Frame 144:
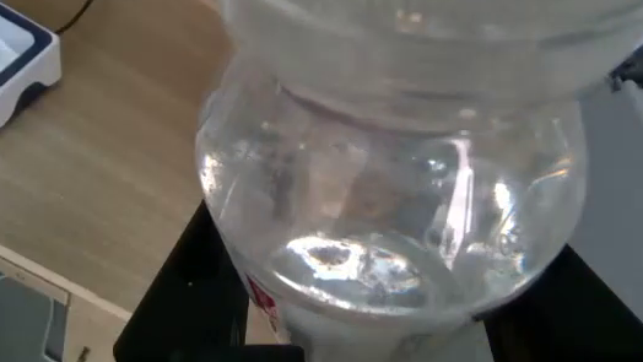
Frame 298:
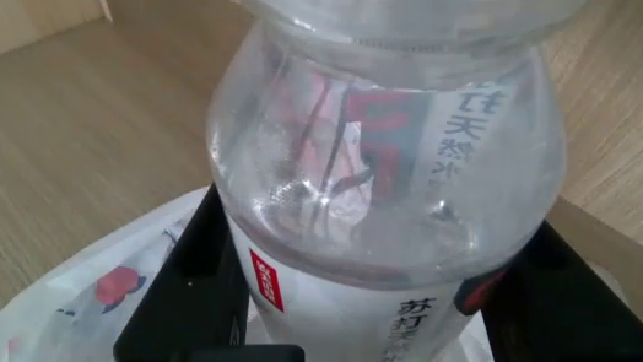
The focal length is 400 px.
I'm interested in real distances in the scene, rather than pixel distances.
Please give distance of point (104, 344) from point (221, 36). Looks like 362 mm.
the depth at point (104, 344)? It's roughly 215 mm from the lens.
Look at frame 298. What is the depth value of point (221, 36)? 468 mm from the camera.
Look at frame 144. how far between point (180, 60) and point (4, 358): They're about 773 mm apart.
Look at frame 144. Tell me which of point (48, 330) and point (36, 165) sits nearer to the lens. Going with point (36, 165).
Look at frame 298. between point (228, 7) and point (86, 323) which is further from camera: Point (228, 7) is more distant.
